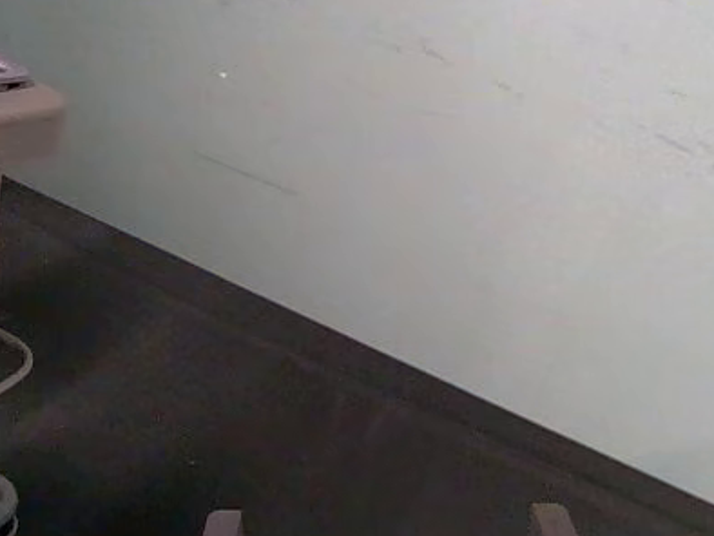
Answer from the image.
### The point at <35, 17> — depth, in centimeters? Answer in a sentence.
The depth of the point at <35, 17> is 74.4 centimeters.

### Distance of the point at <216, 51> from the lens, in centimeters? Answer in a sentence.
The depth of the point at <216, 51> is 70.0 centimeters.

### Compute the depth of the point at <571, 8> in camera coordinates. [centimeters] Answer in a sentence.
The depth of the point at <571, 8> is 60.0 centimeters.

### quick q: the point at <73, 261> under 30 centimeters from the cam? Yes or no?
No

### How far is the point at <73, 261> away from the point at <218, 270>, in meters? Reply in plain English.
Straight-line distance, the point at <73, 261> to the point at <218, 270>: 0.387 meters.

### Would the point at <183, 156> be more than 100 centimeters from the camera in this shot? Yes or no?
No

